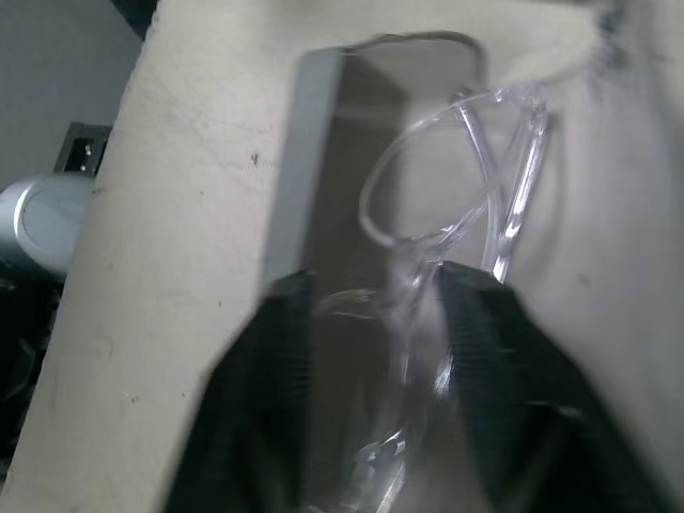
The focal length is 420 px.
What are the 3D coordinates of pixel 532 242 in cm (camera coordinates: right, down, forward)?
(5.4, -0.4, 11.4)

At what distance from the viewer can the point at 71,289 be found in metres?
0.150

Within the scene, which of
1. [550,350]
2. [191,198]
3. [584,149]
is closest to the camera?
[550,350]

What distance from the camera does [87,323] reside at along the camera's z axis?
144mm

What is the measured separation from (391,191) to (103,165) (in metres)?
0.115

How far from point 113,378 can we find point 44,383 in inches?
1.14

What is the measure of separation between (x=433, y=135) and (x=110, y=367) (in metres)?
0.124

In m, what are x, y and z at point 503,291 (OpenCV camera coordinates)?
(0.032, 0.007, 0.080)

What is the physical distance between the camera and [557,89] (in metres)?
0.122

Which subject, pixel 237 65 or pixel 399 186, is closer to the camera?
pixel 399 186

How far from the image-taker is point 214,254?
13.7 cm

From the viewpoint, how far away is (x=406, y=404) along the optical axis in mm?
99

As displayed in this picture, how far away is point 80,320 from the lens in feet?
0.475

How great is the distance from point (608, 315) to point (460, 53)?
8.8cm

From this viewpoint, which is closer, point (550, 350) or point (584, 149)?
point (550, 350)

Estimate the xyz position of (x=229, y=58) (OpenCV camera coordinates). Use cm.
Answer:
(-4.0, -7.5, 15.8)

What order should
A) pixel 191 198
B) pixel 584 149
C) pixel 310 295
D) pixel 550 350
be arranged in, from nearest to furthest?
pixel 550 350
pixel 310 295
pixel 584 149
pixel 191 198

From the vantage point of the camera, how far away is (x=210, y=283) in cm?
13.4

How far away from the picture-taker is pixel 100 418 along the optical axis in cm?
13.2

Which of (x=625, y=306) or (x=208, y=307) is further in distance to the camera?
(x=208, y=307)

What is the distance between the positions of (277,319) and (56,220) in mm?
288

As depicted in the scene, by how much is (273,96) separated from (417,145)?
59mm

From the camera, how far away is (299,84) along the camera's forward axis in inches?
5.42
